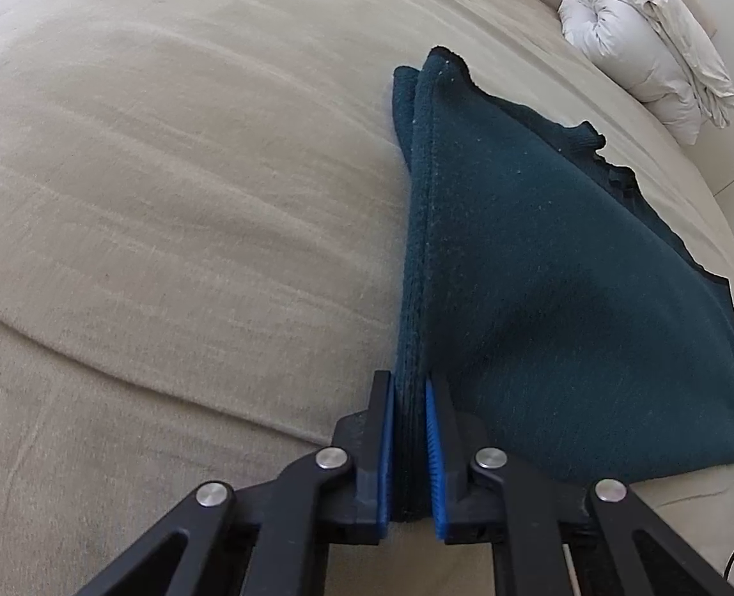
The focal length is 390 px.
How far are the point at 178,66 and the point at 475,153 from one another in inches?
6.29

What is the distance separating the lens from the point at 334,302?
0.129m

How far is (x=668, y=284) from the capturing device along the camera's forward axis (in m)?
0.258

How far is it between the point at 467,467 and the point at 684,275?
0.361 metres

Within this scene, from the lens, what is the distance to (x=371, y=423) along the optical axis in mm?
94

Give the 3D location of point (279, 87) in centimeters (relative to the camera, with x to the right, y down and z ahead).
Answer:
(-4.4, -10.0, 16.7)

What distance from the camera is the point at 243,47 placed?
17.0 centimetres

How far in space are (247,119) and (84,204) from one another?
77 mm

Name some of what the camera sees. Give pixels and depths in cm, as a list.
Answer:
- dark teal garment [557,286]: 17.8 cm
- beige bed cover [148,172]: 11.6 cm

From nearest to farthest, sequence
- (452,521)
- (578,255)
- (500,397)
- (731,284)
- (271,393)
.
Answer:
(452,521) → (271,393) → (500,397) → (578,255) → (731,284)

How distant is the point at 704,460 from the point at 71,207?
39.8 cm

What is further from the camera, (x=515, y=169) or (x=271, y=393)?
(x=515, y=169)

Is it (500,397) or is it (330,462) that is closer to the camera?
(330,462)

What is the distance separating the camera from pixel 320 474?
0.075 metres

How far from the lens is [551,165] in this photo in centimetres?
23.6

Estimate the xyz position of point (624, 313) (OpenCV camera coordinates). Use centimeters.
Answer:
(15.5, 1.1, 20.2)

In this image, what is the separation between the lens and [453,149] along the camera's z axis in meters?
0.190

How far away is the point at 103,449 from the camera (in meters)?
0.077
